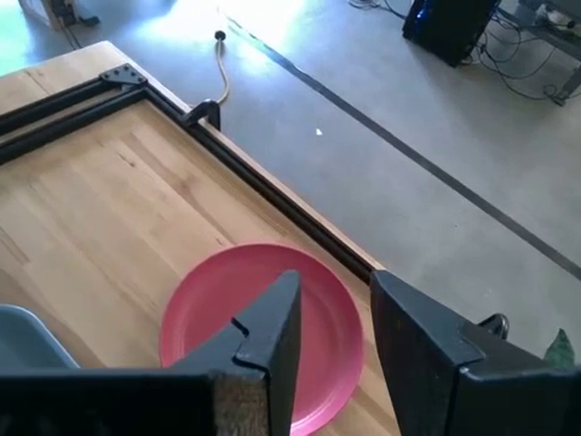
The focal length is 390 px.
For the fingertips to be even with the pink-red plate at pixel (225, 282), the arm must advance 14.7 inches.
In the photo, the pink-red plate is found to the left of the gripper.
